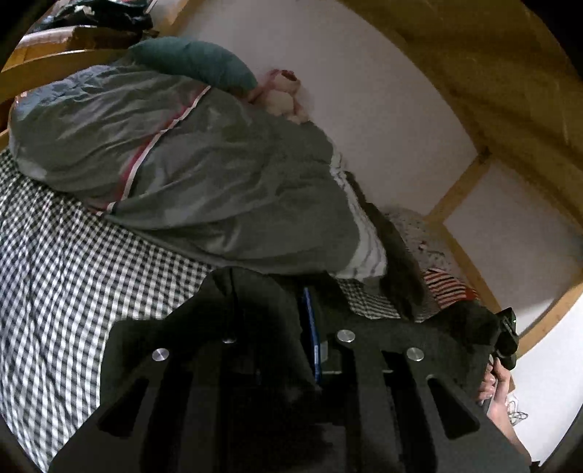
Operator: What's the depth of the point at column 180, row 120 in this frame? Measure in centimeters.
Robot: 35.4 cm
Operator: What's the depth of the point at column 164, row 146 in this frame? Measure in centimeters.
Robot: 30.3 cm
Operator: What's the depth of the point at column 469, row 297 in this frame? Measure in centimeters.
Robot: 83.6 cm
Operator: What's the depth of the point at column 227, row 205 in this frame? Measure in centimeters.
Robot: 34.0 cm
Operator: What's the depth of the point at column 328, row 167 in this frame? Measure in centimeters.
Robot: 73.8 cm
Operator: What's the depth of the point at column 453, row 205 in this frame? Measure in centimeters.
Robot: 128.6 cm
